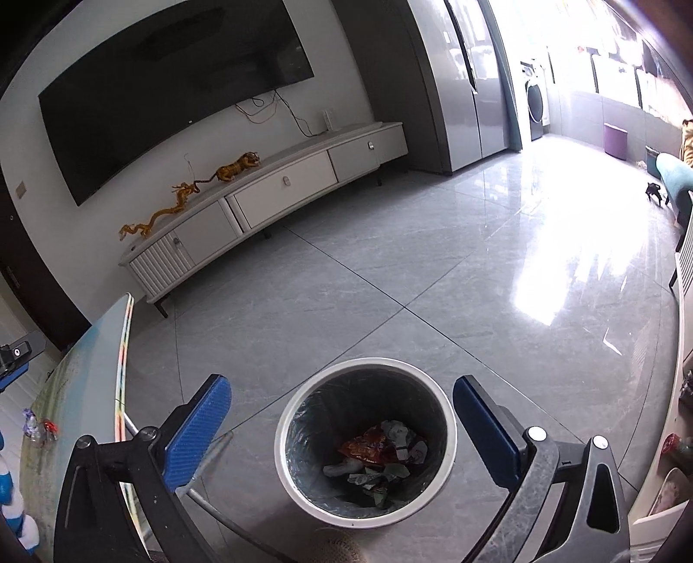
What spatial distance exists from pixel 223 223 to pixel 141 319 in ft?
2.801

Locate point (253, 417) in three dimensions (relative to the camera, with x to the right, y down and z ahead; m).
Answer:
(-0.253, 0.332, 0.685)

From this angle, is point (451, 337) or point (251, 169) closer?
point (451, 337)

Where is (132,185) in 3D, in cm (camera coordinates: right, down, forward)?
(-115.6, -64.2, 102.3)

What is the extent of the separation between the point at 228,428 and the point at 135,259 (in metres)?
0.962

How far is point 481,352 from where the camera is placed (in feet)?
2.084

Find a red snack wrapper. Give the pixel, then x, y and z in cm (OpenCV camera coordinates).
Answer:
[367, 446], at (4.8, 26.8, 44.1)

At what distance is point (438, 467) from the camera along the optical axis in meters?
0.269

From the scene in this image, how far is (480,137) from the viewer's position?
1.413 metres

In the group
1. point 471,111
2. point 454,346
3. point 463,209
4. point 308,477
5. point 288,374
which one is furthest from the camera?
point 471,111

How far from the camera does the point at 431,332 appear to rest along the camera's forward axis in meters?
0.732

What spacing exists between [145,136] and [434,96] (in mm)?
1611

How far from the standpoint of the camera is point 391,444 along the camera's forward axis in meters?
0.437

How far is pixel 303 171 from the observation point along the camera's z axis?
131.4 cm

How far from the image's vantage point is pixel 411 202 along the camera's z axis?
1342mm

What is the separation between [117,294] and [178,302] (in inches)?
19.97

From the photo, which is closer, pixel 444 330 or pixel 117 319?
pixel 117 319

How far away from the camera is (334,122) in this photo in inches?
59.65

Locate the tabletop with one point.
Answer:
(78,368)
